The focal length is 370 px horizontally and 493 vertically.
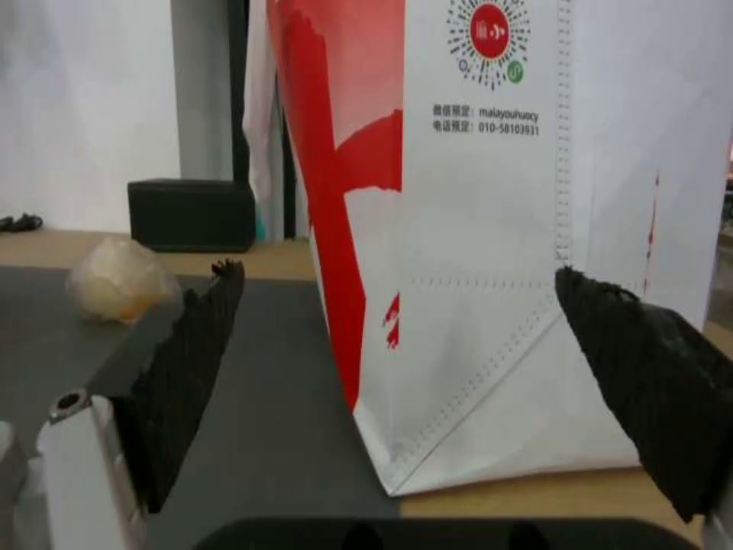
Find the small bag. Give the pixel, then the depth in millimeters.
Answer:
[122,279], 403 millimeters

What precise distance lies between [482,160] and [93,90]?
89.8 centimetres

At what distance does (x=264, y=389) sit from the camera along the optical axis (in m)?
0.301

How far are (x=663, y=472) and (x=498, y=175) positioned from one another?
0.131 m

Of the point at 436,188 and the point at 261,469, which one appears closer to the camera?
the point at 436,188

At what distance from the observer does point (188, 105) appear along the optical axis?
0.826m

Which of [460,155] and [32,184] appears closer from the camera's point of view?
[460,155]

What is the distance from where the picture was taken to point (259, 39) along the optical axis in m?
0.253

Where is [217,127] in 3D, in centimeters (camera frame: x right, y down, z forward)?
(-39.1, -28.3, 94.9)

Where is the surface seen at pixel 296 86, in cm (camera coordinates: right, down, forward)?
(-4.2, -8.2, 21.6)

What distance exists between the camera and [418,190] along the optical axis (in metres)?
0.191

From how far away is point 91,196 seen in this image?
81.2 centimetres

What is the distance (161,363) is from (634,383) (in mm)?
111

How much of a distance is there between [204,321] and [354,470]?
0.503 feet

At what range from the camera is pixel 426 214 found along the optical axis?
0.630ft

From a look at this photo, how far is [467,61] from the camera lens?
18.7 cm

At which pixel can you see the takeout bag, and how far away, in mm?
[497, 228], 195 mm

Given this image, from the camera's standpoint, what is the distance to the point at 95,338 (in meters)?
0.391

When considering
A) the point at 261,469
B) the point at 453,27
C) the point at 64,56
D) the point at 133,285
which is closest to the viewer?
the point at 453,27
